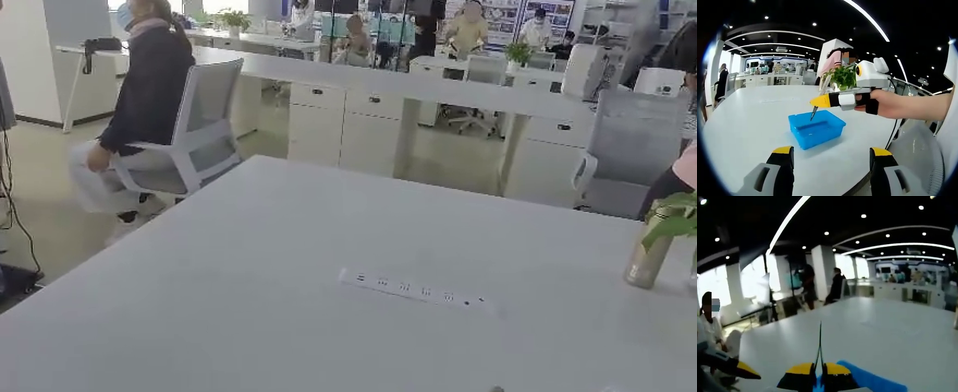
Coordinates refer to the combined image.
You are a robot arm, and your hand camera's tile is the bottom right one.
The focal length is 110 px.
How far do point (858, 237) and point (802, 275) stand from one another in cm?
288.5

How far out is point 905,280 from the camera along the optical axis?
375.3 centimetres

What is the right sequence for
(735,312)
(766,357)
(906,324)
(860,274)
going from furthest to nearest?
(860,274)
(735,312)
(906,324)
(766,357)

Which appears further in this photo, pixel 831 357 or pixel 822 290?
pixel 822 290

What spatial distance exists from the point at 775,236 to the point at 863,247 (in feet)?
12.064

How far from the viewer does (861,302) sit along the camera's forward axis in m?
0.929

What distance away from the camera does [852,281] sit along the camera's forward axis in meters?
1.800

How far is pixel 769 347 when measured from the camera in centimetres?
34.5

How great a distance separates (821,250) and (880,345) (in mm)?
3864

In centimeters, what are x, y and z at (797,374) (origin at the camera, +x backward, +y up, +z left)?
(-6.4, -6.2, 2.3)

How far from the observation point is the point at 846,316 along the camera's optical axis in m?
0.614

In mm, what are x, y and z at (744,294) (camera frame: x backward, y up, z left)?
(-2969, 94, 2932)

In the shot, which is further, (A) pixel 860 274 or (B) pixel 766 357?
(A) pixel 860 274

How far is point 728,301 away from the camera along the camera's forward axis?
259.3 centimetres

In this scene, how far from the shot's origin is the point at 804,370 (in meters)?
0.071

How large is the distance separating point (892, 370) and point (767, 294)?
0.846 meters

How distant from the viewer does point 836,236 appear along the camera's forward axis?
339.6 cm
